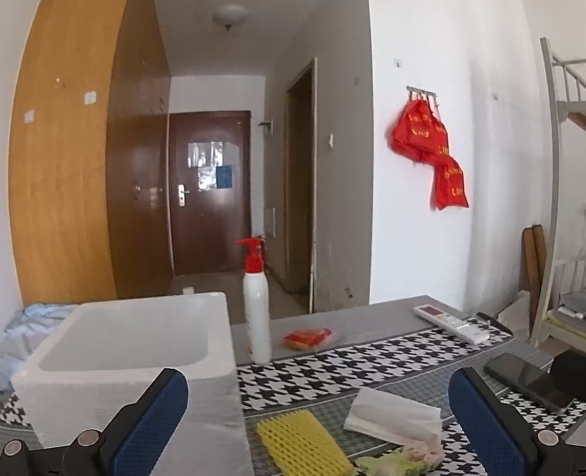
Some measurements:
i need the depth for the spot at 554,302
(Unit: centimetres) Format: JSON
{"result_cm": 121.6}
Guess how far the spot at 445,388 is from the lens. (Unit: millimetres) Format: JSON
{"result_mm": 376}
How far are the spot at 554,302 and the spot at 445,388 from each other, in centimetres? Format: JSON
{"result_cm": 142.8}
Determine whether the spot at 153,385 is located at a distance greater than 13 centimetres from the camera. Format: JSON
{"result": false}
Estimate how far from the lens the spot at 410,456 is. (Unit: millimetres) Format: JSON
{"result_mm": 244}
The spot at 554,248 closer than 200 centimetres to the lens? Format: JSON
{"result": true}
